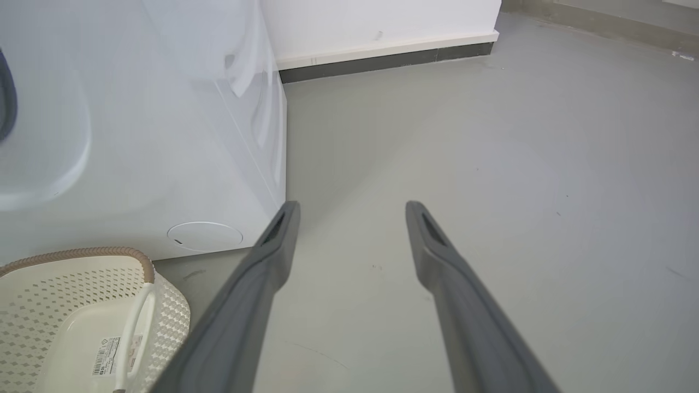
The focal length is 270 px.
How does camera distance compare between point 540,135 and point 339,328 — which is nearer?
point 339,328

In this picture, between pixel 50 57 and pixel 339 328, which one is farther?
pixel 339 328

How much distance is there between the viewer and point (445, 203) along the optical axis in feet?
1.87

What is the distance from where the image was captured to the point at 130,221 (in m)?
0.39

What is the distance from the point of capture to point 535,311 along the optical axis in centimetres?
43.6

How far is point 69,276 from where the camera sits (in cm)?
41.1

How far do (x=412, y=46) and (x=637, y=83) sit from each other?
682 mm

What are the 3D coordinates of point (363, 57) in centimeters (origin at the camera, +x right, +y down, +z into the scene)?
(4.9, -42.2, 83.4)

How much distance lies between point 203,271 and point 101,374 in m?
0.22

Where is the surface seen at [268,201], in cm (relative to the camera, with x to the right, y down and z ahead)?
(-13.0, 1.4, 44.4)

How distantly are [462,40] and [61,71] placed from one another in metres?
0.92

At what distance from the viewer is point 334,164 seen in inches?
25.85

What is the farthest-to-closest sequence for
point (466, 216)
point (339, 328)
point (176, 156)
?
1. point (466, 216)
2. point (339, 328)
3. point (176, 156)

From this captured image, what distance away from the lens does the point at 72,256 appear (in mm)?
379

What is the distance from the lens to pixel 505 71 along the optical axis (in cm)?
82.7

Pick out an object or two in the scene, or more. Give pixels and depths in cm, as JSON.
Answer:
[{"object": "washing machine", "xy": [164, 136], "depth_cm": 27.7}, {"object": "dark skirting", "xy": [383, 59], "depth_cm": 85.4}, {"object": "basket", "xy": [82, 254], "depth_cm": 37.7}]

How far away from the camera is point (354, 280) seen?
19.27 inches

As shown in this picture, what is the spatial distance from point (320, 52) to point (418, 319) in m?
0.78
